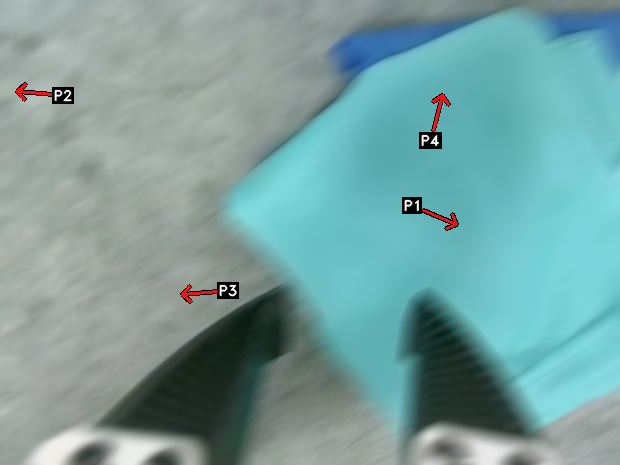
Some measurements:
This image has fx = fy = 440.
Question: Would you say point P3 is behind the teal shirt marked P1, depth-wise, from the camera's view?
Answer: yes

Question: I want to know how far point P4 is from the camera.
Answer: 176 millimeters

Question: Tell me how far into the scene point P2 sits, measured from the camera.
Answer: 201 millimeters

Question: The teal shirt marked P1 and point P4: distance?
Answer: 54 millimeters

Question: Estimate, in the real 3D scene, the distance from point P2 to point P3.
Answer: 122 millimeters

